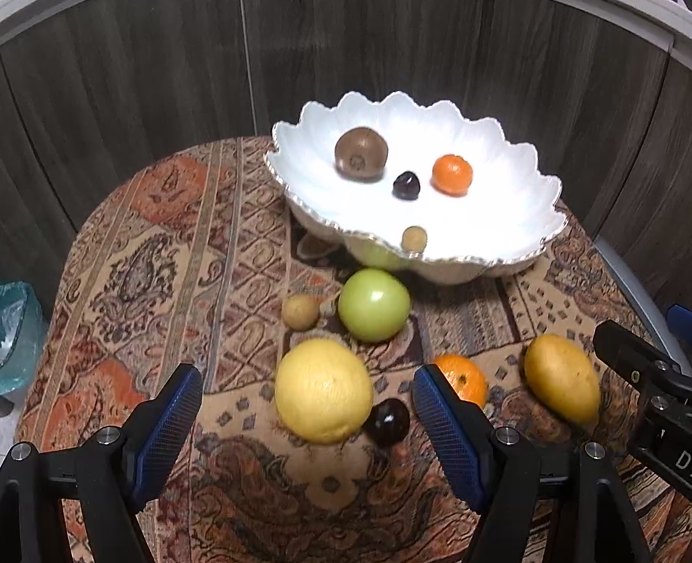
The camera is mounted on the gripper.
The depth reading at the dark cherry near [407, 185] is 31.7 cm.
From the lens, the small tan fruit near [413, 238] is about 27.2 cm away.
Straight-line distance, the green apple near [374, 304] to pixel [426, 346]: 5.7 cm.
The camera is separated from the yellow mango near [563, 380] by 18.5 cm.
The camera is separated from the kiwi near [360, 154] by 31.4 cm.
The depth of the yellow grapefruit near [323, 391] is 15.9 cm.
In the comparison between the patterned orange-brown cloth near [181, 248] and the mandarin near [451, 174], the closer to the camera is the patterned orange-brown cloth.
